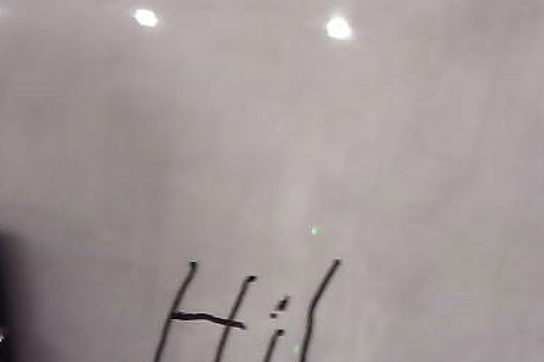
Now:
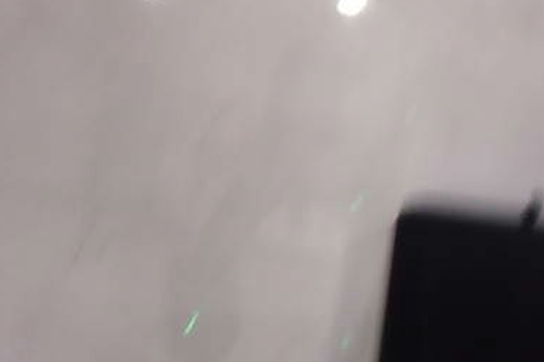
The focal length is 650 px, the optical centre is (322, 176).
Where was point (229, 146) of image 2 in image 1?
[55, 229]
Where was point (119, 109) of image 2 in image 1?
out of view
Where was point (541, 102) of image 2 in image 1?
[203, 206]
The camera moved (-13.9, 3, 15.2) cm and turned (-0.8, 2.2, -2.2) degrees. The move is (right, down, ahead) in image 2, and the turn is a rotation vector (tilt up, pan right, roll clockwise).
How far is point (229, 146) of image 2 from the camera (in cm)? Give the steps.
Same point in image 1: (55, 229)
Lens distortion: small
Without the rotation = (55, 229) rotated by (0.8, -2.2, 2.2) degrees = (24, 210)
Disparity in x = 24 - 229 = -205 px
Pixels from centre = 24 - 322 = -298 px
Depth = (focal length × move right - pixels from centre × move ahead) / disparity = (650 × (-13.9) - (-298) × 15.2) / (-205) = (-9035 - (-4529.6)) / (-205) = -4505.4 / (-205) = 22.0 cm
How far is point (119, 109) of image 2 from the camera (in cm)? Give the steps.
Same point in image 1: out of view, so can't triangulate
Depth ≈ 24.1 cm
